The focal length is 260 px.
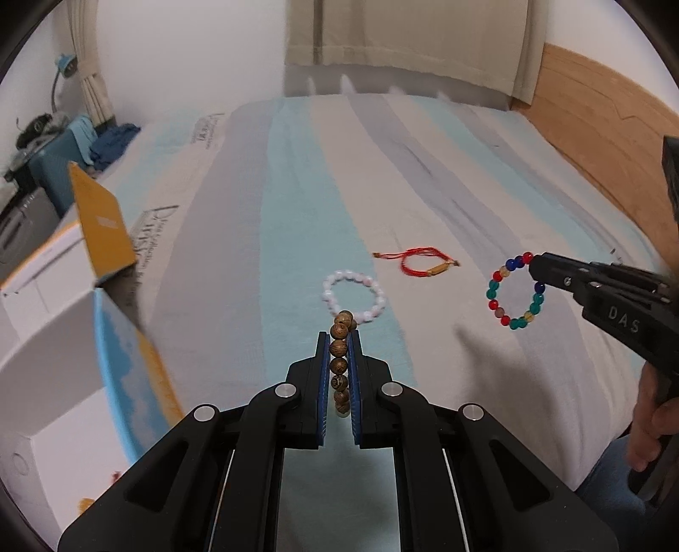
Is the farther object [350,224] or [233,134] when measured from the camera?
[233,134]

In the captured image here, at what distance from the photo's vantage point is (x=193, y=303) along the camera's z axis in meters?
0.285

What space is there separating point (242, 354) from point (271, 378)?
0.042 metres

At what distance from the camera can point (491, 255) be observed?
1.153 ft

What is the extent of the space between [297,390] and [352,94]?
1.138 metres

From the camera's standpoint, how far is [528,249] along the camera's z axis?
0.367m

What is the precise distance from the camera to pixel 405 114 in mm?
783

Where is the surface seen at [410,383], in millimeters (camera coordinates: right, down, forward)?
(70, 101, 232)

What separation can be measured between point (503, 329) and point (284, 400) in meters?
0.298

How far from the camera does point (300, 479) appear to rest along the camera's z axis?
0.173 meters

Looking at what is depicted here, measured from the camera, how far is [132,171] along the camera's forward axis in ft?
1.886

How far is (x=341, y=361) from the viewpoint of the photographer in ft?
0.381

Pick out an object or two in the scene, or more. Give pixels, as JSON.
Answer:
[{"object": "brown wooden bead bracelet", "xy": [340, 365]}, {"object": "white bead bracelet", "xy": [354, 294]}, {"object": "red cord bracelet", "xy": [419, 260]}, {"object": "wooden headboard", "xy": [602, 127]}]

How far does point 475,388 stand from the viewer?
0.740ft

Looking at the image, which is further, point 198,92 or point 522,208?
point 198,92

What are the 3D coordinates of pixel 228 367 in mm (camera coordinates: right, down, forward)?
(-109, 90, 236)

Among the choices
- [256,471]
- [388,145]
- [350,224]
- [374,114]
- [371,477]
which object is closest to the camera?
[256,471]

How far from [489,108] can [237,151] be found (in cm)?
122.5
